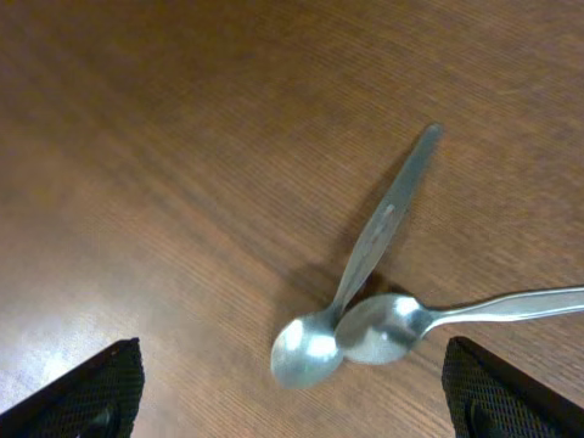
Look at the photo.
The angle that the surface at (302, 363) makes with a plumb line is 82 degrees.
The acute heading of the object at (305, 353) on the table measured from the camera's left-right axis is 54 degrees.
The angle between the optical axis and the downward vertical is 14 degrees.
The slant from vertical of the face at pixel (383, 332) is 76 degrees.
